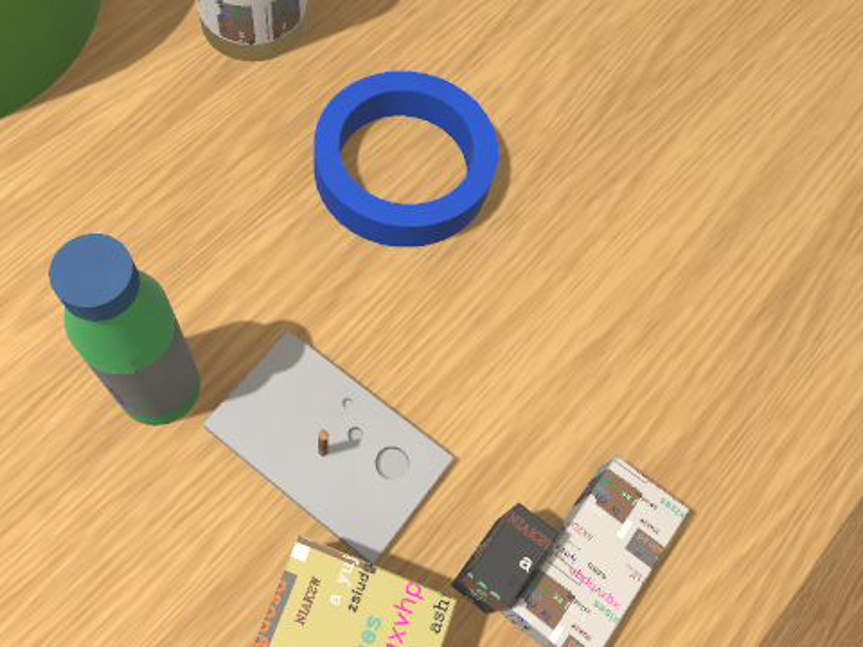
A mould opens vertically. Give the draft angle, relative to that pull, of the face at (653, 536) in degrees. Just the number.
90
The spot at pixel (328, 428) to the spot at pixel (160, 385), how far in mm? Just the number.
88
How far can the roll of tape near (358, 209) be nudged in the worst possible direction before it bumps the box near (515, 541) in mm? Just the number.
155
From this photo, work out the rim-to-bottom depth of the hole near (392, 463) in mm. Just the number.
5
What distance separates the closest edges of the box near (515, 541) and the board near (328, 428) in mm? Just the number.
34
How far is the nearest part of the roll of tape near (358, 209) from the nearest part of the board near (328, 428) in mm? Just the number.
72
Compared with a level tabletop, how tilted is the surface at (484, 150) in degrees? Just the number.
0
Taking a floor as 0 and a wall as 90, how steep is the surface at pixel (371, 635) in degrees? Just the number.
0
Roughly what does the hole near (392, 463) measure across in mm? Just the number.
17
